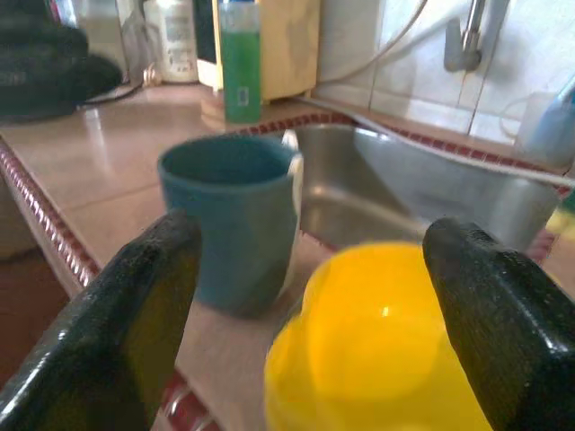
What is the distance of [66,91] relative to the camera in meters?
0.59

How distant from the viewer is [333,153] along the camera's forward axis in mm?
652

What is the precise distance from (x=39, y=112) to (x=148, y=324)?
651mm

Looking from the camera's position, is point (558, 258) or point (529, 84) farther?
point (529, 84)

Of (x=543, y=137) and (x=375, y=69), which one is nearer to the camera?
(x=543, y=137)

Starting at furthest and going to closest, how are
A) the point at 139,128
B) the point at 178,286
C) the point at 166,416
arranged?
1. the point at 139,128
2. the point at 166,416
3. the point at 178,286

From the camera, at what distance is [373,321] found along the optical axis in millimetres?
184

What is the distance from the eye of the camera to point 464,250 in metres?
0.08

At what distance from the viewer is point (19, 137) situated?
1.686 ft

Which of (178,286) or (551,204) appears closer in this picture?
(178,286)

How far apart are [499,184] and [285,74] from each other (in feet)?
1.30

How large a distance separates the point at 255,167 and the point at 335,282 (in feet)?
0.33

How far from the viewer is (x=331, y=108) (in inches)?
26.83

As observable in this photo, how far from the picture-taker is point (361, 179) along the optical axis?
649 millimetres

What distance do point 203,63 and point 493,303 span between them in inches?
30.73

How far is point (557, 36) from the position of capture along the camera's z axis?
465 mm

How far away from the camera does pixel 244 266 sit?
0.19 metres

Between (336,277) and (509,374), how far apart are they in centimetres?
11.3

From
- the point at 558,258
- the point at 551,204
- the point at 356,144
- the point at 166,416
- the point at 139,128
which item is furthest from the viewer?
the point at 356,144

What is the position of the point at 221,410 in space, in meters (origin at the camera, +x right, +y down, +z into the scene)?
(-0.033, 0.098, 0.175)

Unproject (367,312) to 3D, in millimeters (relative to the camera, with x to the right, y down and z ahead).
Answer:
(41, 53, 185)

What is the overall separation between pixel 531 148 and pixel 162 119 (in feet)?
1.80

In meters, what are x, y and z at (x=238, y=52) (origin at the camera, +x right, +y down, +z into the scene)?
(-0.074, -0.234, 0.535)
